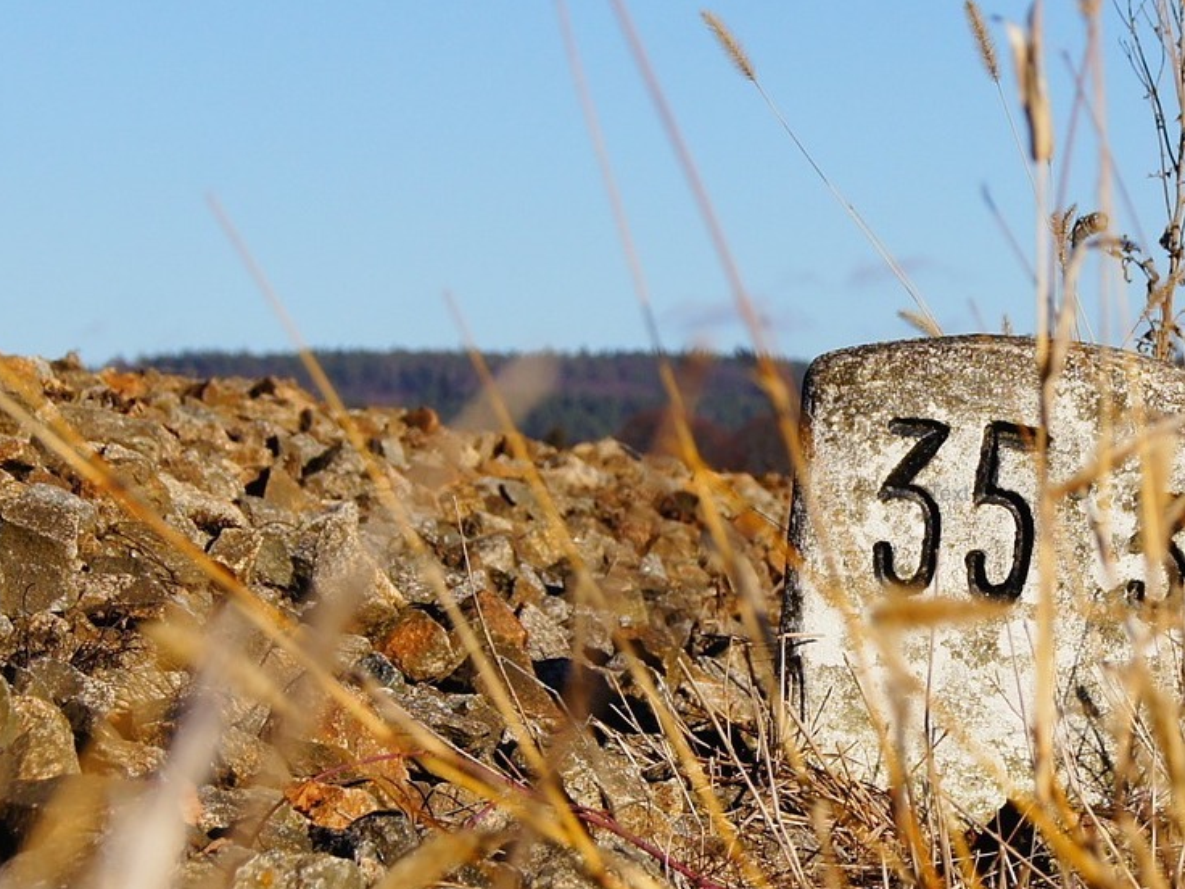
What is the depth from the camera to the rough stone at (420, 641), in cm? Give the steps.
Opposite edges: (393, 622), (454, 675)
True size parallel to the image plane ≈ 15.6 cm
Size in pixels = √((454 − 393)² + (675 − 622)²) = 81 px
Focal length ≈ 2320 px
Depth = focal length × true size ÷ size in pixels = 2320 × 15.6 ÷ 81 = 446.8 cm
